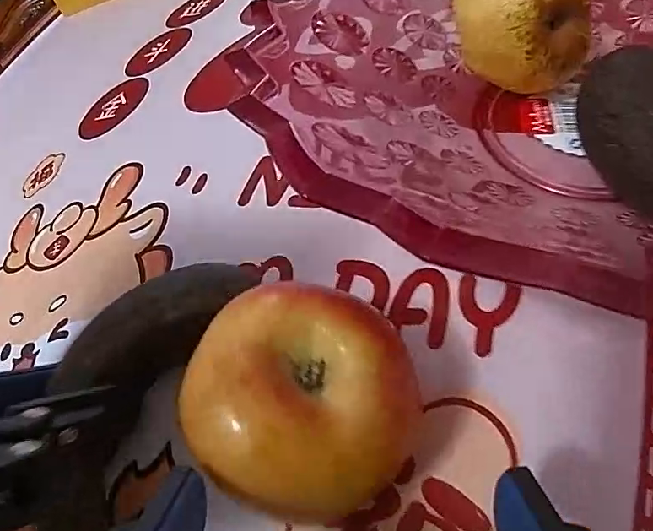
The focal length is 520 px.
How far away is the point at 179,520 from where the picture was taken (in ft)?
0.295

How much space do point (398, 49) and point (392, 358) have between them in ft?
0.555

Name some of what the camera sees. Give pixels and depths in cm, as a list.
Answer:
- red-yellow apple (302,399): 11.7 cm
- yellow pear (521,11): 17.5 cm

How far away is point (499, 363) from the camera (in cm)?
16.0

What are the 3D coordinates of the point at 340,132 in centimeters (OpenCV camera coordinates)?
(0.4, -4.6, 17.4)

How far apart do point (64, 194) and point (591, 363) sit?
297mm

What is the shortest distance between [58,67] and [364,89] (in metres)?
0.377

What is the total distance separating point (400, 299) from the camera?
0.604 feet

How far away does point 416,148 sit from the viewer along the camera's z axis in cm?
19.4

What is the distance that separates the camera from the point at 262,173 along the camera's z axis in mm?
244

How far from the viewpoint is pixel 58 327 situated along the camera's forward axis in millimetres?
227

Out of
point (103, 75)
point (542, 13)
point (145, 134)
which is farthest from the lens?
point (103, 75)

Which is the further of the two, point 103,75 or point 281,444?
point 103,75

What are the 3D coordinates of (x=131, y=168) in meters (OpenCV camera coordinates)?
(-0.112, -0.058, 0.281)

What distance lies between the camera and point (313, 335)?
124 mm

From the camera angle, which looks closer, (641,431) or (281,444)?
(281,444)

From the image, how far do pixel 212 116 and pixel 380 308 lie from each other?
167 millimetres

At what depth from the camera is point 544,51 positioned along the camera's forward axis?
0.609ft
